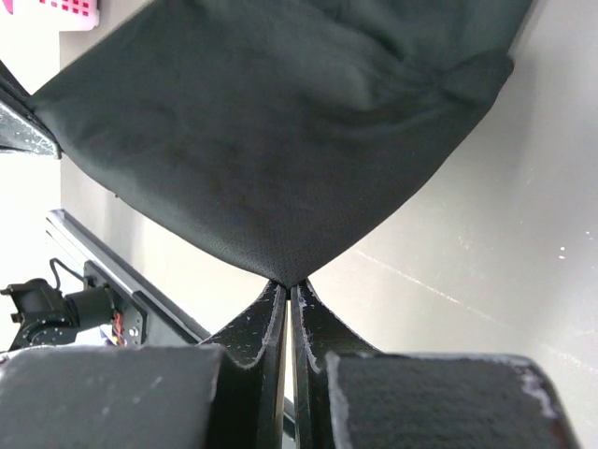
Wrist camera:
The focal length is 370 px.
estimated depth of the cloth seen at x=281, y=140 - 20.4 centimetres
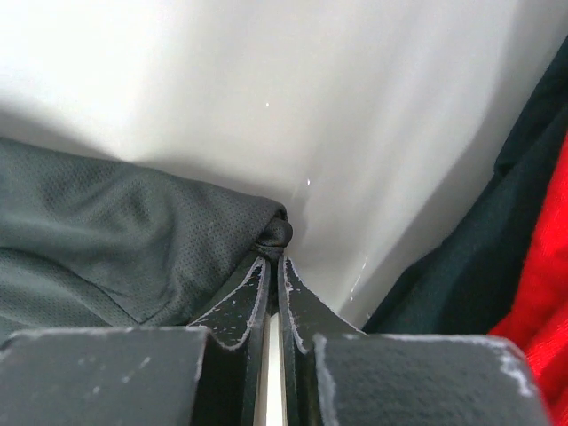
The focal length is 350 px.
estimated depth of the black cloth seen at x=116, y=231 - 13.7 centimetres
